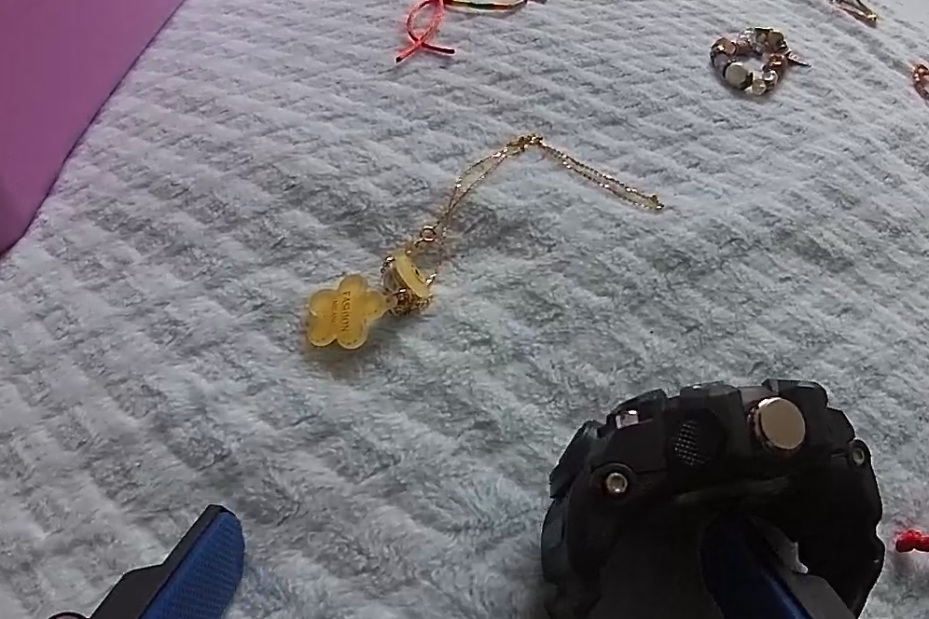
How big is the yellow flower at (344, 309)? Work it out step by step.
Real size ≈ 2.0 cm
Opposite edges: (319, 346), (365, 280)
Size in the image = sqrt((365 - 319)^2 + (346 - 280)^2) = 80 px
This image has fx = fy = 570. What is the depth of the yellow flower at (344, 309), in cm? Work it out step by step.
Depth = focal length * real size / size in the image = 570 * 2.0 / 80 = 14.2 cm
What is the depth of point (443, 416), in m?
0.125
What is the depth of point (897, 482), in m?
0.119
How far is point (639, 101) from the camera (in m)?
0.201
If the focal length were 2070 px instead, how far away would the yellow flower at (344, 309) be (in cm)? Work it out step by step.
Depth = focal length * real size / size in the image = 2070 * 2.0 / 80 = 51.8 cm
